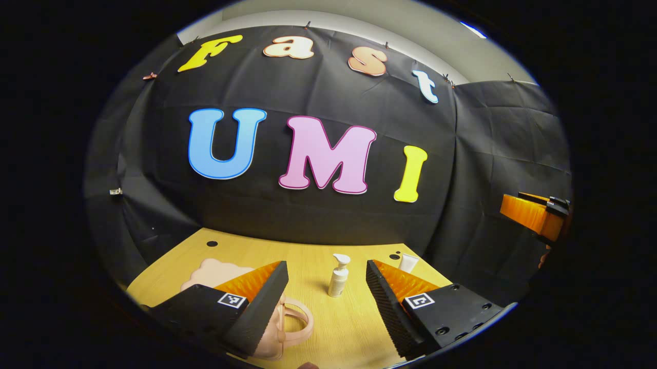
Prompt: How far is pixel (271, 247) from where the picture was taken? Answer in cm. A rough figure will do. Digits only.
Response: 67

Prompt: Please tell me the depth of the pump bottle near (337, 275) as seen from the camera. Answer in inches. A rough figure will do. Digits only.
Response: 15

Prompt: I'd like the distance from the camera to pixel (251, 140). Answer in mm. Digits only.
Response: 552

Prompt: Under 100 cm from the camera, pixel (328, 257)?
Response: Yes

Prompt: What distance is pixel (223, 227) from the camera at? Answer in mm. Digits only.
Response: 667

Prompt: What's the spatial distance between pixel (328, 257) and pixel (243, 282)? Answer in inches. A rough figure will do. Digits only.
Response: 25

